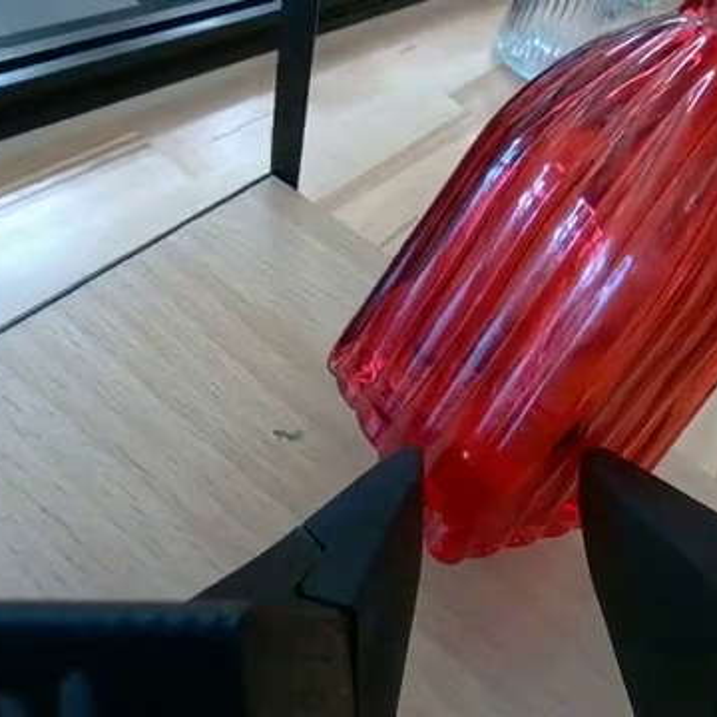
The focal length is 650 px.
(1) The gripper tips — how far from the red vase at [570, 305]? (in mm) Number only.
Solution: 32
